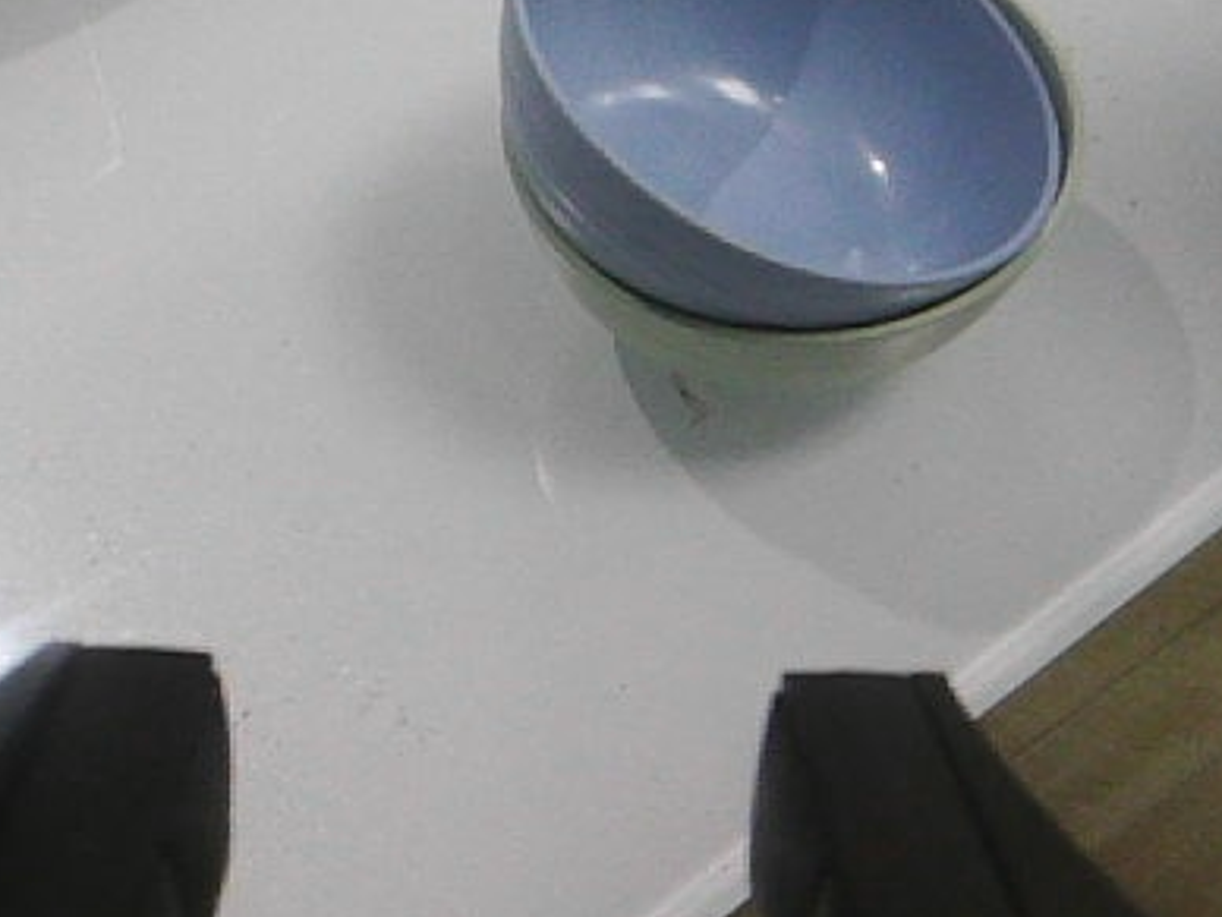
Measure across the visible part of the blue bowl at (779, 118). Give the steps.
Physical size ≈ 13.5 cm
Edge pixels: (502, 69), (1060, 123)
Size in the image = √((1060 − 502)² + (123 − 69)²) = 561 px
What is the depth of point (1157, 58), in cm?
44.7
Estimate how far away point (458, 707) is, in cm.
35.2
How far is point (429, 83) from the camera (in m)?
0.457
